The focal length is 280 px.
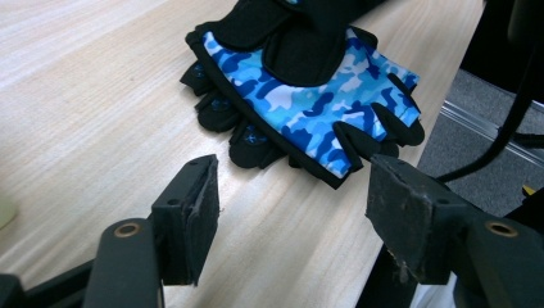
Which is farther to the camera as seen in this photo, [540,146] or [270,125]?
[540,146]

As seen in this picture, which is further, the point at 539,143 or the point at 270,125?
the point at 539,143

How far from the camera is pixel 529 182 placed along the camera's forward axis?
1.00 metres

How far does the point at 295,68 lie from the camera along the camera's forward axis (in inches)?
5.73

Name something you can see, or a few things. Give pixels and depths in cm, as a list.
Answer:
- gloves (314, 96): 13.9 cm

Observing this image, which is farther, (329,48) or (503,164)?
(503,164)

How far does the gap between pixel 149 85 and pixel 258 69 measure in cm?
6.0

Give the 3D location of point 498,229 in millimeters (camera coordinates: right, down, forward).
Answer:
(50, 17, 61)

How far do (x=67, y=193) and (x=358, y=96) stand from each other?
140 mm

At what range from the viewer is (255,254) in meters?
0.12

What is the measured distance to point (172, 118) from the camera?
142 mm

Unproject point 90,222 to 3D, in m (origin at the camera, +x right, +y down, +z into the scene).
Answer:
(-0.073, 0.027, 0.111)

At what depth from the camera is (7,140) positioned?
0.400ft

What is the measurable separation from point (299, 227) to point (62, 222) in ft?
0.32

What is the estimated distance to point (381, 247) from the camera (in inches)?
4.94

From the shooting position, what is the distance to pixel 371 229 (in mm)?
129

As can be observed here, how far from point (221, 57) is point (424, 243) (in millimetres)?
119

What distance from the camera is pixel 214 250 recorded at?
0.11 m
